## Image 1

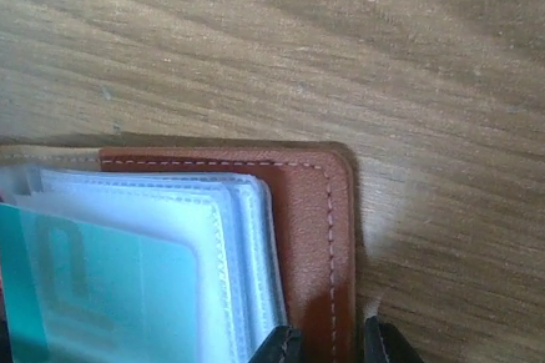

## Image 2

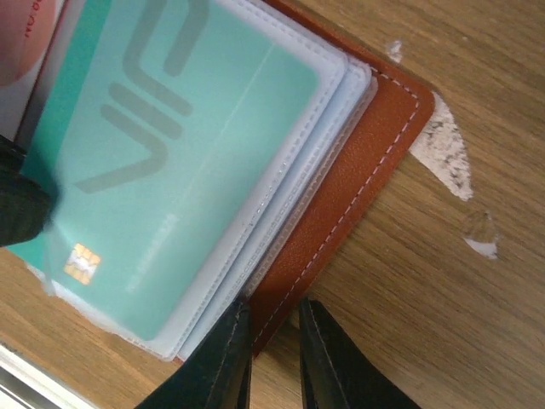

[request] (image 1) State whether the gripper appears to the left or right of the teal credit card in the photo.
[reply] Right
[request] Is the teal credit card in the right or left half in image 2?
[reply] Left
